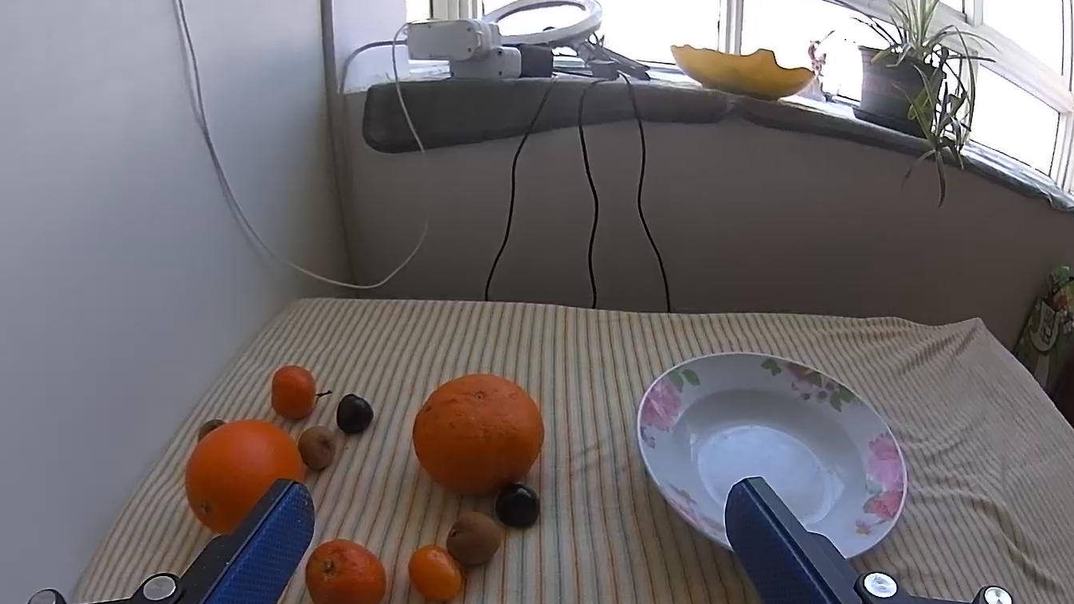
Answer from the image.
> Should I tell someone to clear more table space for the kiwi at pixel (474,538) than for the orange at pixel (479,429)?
No
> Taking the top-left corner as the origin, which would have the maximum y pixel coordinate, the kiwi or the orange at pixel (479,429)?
The kiwi
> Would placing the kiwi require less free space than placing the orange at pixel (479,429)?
Yes
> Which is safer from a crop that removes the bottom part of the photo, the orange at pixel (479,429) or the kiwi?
The orange
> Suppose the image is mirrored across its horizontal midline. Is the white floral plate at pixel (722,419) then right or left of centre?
Right
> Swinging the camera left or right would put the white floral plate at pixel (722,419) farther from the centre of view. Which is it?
Left
